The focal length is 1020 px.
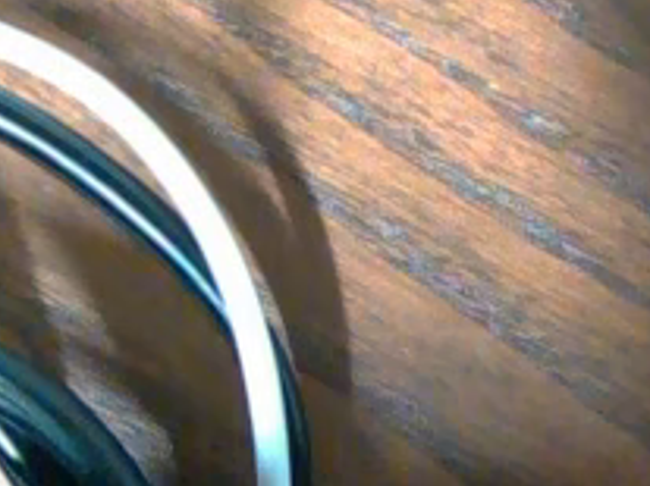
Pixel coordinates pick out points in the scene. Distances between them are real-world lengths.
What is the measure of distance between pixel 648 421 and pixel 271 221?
0.045m

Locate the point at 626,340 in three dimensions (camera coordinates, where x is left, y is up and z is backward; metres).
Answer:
(-0.032, -0.010, -0.105)

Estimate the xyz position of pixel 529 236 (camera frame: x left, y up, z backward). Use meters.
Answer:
(-0.022, 0.001, -0.108)

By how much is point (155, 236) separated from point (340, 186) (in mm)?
20

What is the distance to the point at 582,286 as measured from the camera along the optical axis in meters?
0.106

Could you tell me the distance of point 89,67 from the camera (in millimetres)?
116

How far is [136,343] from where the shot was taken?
4.30 inches

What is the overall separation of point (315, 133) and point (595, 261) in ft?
0.109

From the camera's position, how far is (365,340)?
107mm

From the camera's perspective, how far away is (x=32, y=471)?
0.096m

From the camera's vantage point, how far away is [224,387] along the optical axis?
107 mm

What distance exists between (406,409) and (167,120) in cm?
4.0

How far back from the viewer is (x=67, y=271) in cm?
11.2

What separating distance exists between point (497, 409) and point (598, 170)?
0.028 m

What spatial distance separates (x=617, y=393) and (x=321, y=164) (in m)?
0.040

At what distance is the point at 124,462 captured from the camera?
9.6 centimetres

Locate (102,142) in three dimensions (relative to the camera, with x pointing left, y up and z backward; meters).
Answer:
(0.023, 0.011, -0.114)

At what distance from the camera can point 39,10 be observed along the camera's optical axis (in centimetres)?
11.8
